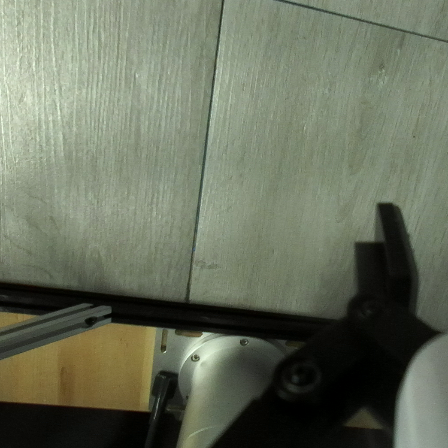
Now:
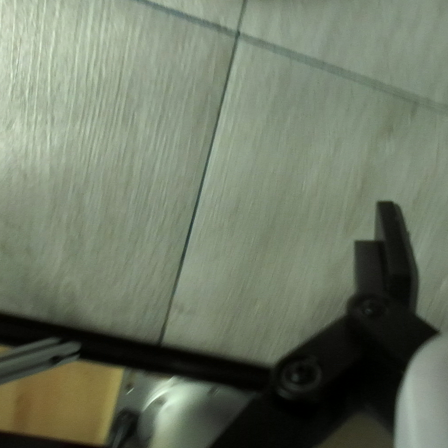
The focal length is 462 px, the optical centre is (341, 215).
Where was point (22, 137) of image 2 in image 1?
[34, 109]
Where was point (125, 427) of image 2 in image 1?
[165, 389]
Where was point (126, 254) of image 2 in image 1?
[144, 215]
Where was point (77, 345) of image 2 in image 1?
[109, 308]
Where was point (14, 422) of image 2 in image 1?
[61, 394]
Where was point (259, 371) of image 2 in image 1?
[285, 320]
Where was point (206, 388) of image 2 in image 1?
[237, 340]
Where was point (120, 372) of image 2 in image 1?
[153, 331]
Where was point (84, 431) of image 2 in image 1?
[127, 397]
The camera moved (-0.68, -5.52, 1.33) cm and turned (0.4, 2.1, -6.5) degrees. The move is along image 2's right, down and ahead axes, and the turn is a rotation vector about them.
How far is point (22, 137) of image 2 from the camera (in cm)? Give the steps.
In image 1: (34, 109)
Lens distortion: small
Without the rotation = (34, 109) rotated by (-0.4, -2.1, 6.5) degrees = (24, 74)
Disparity in y = 74 - 137 = -63 px
Pixels from centre = 74 - 215 = -141 px
Depth = (focal length × move down - pixels from centre × move ahead) / disparity = (462 × (-5.52) - (-141) × 1.33) / (-63) = (-2550.24 - (-187.53)) / (-63) = -2362.71 / (-63) = 37.5 cm
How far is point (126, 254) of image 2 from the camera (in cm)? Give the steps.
In image 1: (144, 215)
Lens distortion: small
Without the rotation = (144, 215) rotated by (-0.4, -2.1, 6.5) degrees = (125, 195)
Disparity in y = 195 - 254 = -59 px
Pixels from centre = 195 - 215 = -20 px
Depth = (focal length × move down - pixels from centre × move ahead) / disparity = (462 × (-5.52) - (-20) × 1.33) / (-59) = (-2550.24 - (-26.6)) / (-59) = -2523.64 / (-59) = 42.8 cm
